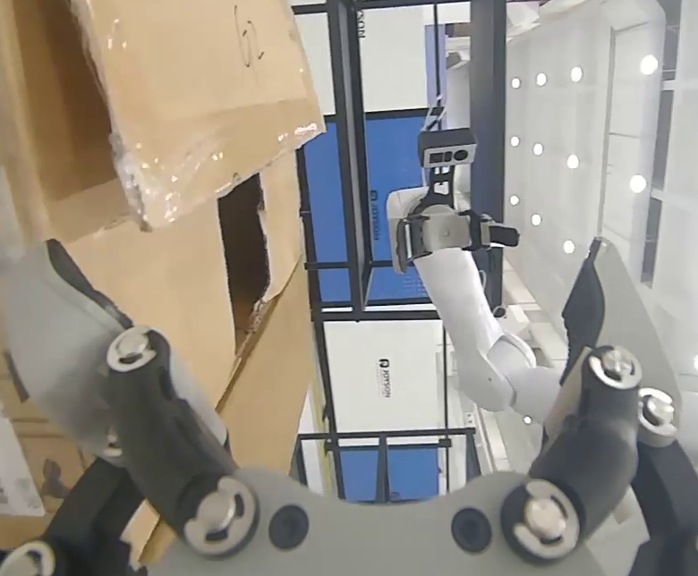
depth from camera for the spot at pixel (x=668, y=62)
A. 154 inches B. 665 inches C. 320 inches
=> A
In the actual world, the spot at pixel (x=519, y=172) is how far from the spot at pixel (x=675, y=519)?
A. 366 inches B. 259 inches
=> B
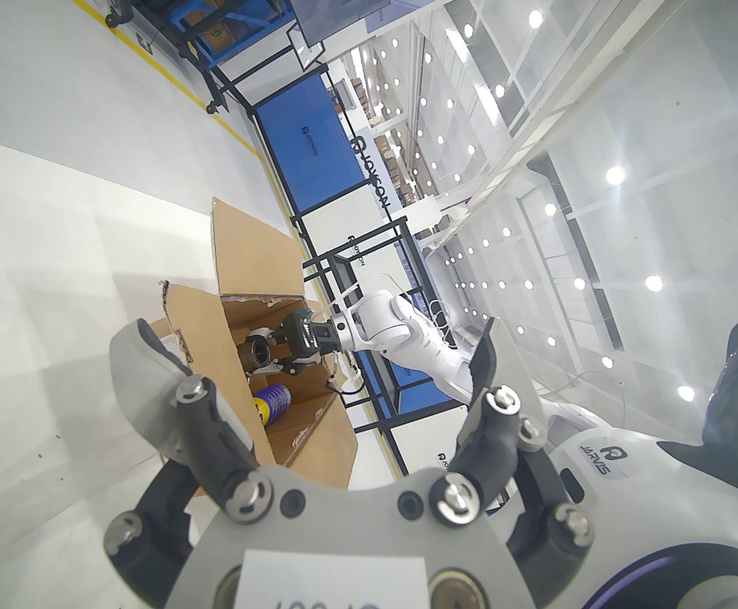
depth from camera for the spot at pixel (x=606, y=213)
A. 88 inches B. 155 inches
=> B
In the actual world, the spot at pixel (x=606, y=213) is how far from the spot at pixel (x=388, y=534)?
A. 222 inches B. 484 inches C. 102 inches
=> A
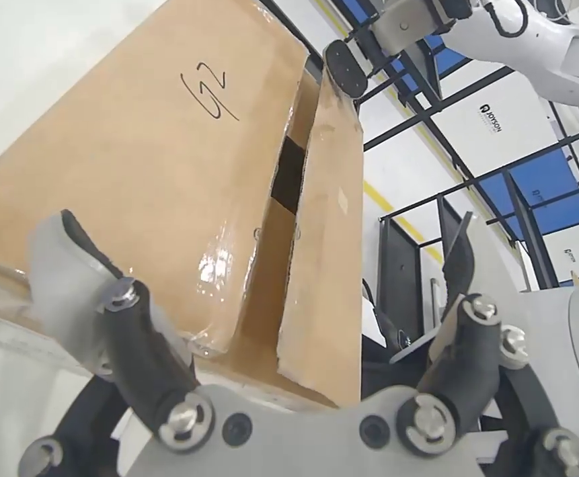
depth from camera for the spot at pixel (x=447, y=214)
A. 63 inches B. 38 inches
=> A
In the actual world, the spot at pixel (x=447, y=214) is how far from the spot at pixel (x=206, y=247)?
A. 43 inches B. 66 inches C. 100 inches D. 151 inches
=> B
